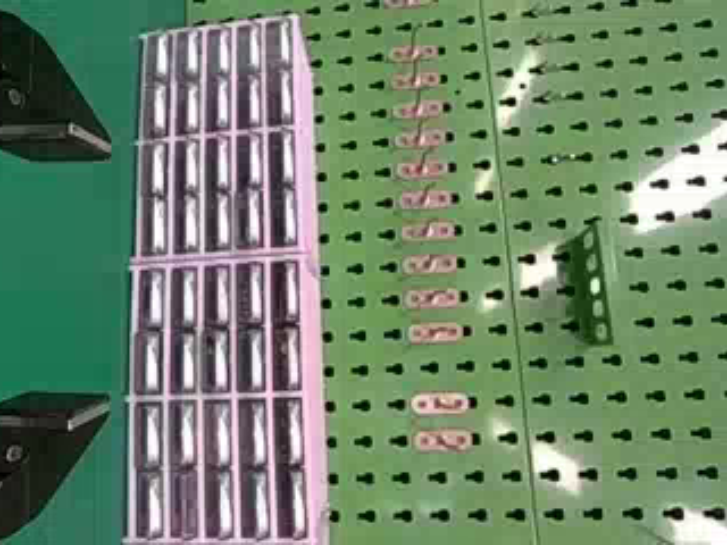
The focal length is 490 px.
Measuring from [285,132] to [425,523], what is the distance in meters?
0.549

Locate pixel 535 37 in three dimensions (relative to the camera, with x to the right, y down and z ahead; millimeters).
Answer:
(268, -370, 795)

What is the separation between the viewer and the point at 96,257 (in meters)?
0.526

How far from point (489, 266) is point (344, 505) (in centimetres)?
39.5

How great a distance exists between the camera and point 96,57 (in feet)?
1.797

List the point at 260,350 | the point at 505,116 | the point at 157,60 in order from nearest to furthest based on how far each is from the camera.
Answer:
the point at 260,350 → the point at 157,60 → the point at 505,116

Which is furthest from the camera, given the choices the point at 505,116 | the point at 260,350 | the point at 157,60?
the point at 505,116

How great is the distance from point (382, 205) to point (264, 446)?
1.295ft

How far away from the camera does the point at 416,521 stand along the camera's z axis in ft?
2.183

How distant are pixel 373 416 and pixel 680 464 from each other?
402 mm

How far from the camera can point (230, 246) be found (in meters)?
0.595

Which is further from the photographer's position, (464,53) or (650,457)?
(464,53)

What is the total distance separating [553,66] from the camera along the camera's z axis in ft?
2.574

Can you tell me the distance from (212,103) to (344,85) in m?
0.248

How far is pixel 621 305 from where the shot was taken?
0.708m

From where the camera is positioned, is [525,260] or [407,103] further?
[407,103]

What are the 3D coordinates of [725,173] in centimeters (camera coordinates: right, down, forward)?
(51.4, -14.1, 74.0)

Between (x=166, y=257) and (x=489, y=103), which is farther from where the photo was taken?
(x=489, y=103)

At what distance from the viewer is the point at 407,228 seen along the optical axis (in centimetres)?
74.3

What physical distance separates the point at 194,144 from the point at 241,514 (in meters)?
0.457

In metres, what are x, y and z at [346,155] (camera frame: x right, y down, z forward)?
(-0.029, -0.183, 0.773)

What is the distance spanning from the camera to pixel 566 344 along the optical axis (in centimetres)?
70.3

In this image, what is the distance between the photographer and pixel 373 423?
27.33 inches
